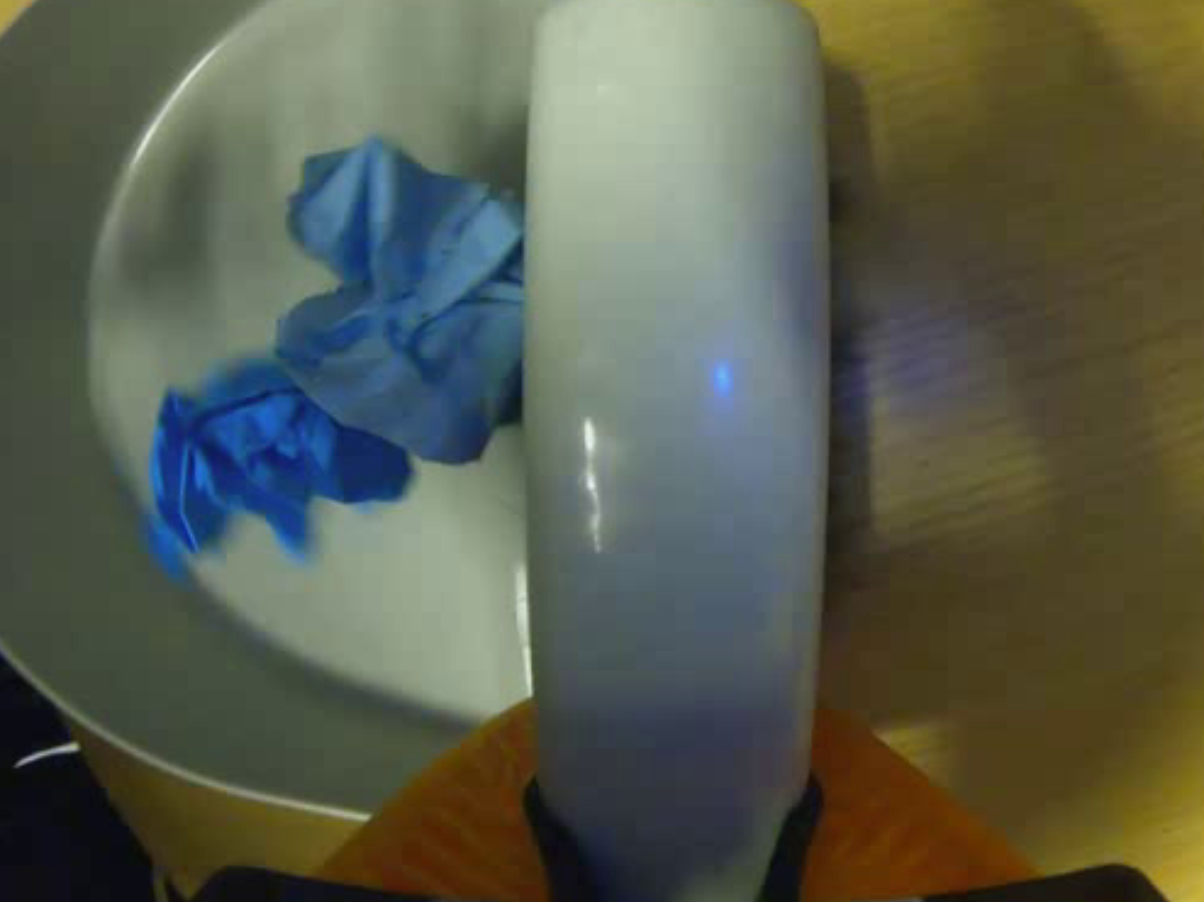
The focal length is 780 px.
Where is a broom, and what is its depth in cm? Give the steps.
Position in the image: (676, 354)
Edges: (529, 597), (822, 602)
Span in the image = sqrt((822 - 529)**2 + (602 - 597)**2) = 293 px
Real span ~ 3.9 cm
Distance from the camera = focal length * real span / span in the image = 780 * 3.9 / 293 = 10.4 cm
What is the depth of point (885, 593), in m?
0.138
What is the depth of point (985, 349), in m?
0.130
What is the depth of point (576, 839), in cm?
9.8
